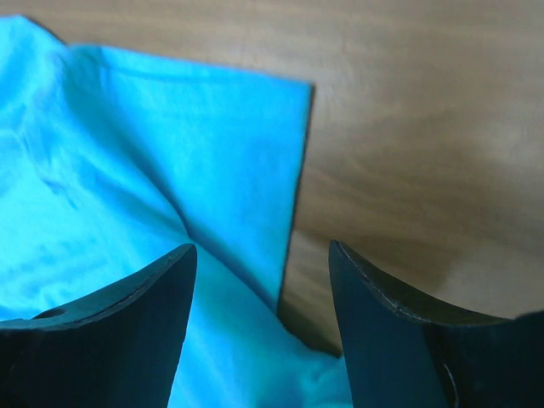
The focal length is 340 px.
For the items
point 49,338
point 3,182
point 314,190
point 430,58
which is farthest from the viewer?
point 3,182

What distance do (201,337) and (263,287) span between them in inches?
1.67

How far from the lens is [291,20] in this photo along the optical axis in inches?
5.63

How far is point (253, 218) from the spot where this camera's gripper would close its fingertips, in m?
0.03

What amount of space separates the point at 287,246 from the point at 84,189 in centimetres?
11.7

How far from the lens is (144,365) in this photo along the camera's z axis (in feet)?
0.29

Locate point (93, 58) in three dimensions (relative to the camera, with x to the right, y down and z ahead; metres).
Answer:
(-0.105, -0.086, 0.194)

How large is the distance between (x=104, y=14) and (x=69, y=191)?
0.336ft

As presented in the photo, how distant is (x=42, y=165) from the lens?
0.19 meters

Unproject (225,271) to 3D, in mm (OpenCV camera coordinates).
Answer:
(-27, 36, 188)

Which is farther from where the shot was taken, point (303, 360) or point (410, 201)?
point (303, 360)

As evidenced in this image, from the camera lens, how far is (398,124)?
0.14 meters

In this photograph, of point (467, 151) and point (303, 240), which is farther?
point (303, 240)

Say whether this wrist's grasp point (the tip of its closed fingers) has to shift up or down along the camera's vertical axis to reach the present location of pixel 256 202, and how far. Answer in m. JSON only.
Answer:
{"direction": "up", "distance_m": 0.021}

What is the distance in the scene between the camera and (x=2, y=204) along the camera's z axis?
288 mm

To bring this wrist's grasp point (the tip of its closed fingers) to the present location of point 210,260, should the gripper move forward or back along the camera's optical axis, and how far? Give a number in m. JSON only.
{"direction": "forward", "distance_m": 0.038}

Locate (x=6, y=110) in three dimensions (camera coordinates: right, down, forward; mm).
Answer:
(-193, -70, 240)

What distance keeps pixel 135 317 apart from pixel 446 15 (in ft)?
0.46

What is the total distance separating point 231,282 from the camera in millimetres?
185

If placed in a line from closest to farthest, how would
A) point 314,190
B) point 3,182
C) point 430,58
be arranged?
point 430,58
point 314,190
point 3,182

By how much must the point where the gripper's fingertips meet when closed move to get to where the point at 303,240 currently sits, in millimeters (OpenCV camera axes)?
(20, -2, 22)

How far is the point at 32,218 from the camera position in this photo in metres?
0.28

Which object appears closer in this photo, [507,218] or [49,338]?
[49,338]

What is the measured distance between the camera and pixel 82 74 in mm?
190

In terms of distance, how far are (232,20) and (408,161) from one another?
10.2 cm

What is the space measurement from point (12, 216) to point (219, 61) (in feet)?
0.82

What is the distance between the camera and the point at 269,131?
161 millimetres
